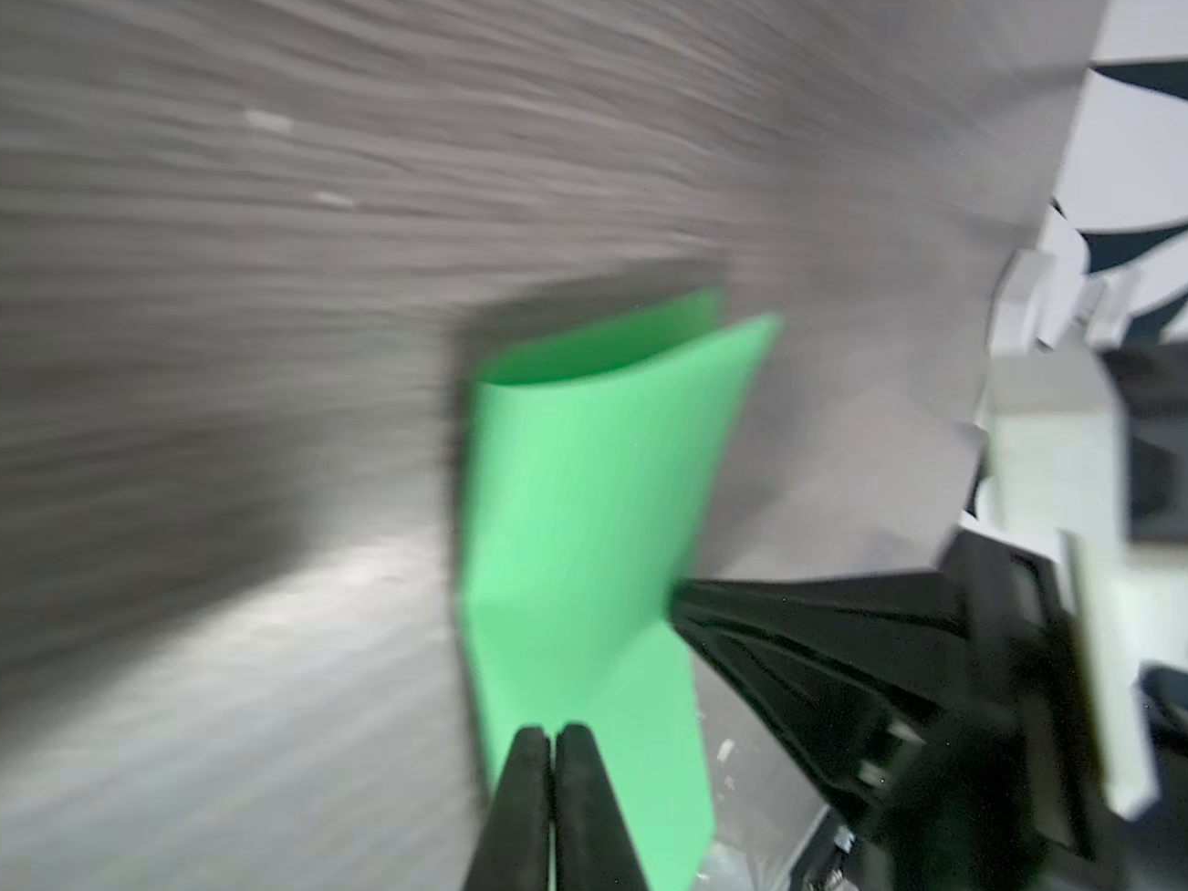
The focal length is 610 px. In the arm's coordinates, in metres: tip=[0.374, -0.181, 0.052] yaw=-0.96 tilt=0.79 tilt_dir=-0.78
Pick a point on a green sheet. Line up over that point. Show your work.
Green sheet: at (603, 407)
Spot straight below the gripper: (393, 640)
Offset right in the picture ≈ 0.057 m
Offset up in the picture ≈ 0.033 m
Picture right, in the arm's axes = (cos(yaw), sin(yaw)) = (cos(-0.96), sin(-0.96)) = (0.574, -0.819)
Picture up, in the arm's axes = (-sin(yaw), cos(yaw)) = (0.819, 0.574)
Move = offset right · picture right + offset up · picture up = 0.057 · (0.574, -0.819) + 0.033 · (0.819, 0.574) = (0.060, -0.028) m
New position = tip + move = (0.374, -0.181) + (0.060, -0.028) = (0.434, -0.209) m
Distance to move = √(0.060² + (-0.028)²) = 0.066 m
Lined up already (within 0.02 m)? 0.066 ≥ 0.02, so no
